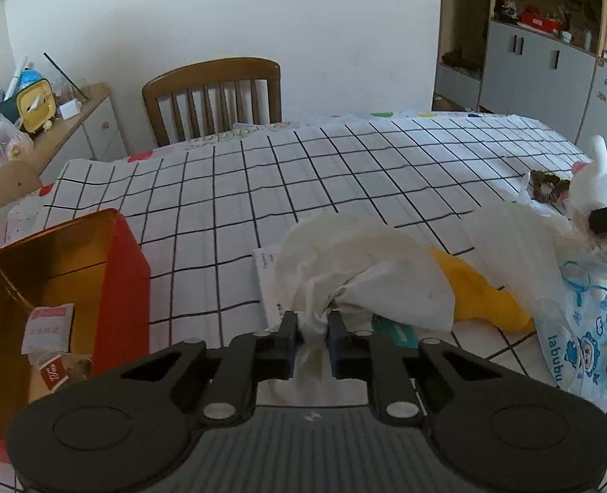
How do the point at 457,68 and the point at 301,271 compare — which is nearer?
the point at 301,271

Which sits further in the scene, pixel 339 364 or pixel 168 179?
pixel 168 179

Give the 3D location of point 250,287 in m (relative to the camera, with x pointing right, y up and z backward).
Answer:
(-0.040, -0.031, -0.234)

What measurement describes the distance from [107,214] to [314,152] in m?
0.26

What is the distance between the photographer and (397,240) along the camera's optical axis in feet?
0.60

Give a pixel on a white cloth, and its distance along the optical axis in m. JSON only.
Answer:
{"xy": [369, 258], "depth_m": 0.177}

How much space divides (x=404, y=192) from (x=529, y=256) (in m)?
0.16

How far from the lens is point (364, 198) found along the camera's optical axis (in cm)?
30.7

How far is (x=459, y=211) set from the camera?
11.30 inches

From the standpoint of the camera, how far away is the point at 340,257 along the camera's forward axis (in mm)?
180

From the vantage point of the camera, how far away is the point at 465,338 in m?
0.19

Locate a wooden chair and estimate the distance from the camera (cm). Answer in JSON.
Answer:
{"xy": [217, 71], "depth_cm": 83.6}

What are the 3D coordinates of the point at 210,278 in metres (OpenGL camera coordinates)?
(-0.075, -0.026, -0.243)

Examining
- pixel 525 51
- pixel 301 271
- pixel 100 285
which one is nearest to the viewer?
pixel 301 271

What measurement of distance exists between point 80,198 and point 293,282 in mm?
345

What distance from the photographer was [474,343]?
0.18 meters

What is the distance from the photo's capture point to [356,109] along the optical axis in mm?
1167

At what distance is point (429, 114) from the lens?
0.47m

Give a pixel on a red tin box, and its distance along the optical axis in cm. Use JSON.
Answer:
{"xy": [64, 300], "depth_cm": 22.6}

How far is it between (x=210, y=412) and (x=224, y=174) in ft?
1.07
